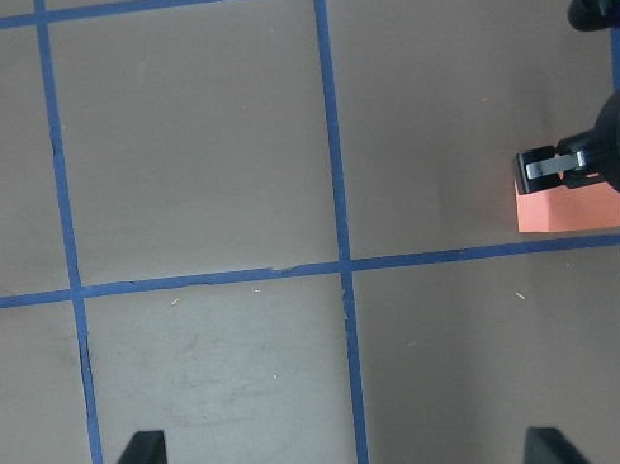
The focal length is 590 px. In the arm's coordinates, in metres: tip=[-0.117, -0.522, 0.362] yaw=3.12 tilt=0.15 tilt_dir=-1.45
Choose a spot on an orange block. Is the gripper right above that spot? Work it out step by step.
Orange block: at (591, 207)
Going straight down, the gripper lands at: (334, 316)
Gap right in the picture ≈ 0.193 m
Gap up in the picture ≈ 0.085 m
Picture right, in the arm's axes = (cos(yaw), sin(yaw)) = (cos(3.12), sin(3.12)) = (-1.000, 0.022)
Picture up, in the arm's axes = (-sin(yaw), cos(yaw)) = (-0.022, -1.000)
Move = gap right × picture right + gap up × picture up = 0.193 × (-1.000, 0.022) + 0.085 × (-0.022, -1.000) = (-0.195, -0.081) m
New position = tip + move = (-0.117, -0.522) + (-0.195, -0.081) = (-0.312, -0.603) m
Distance to move = √((-0.195)² + (-0.081)²) = 0.211 m
Lined up (within 0.02 m)? 0.211 ≥ 0.02, so no
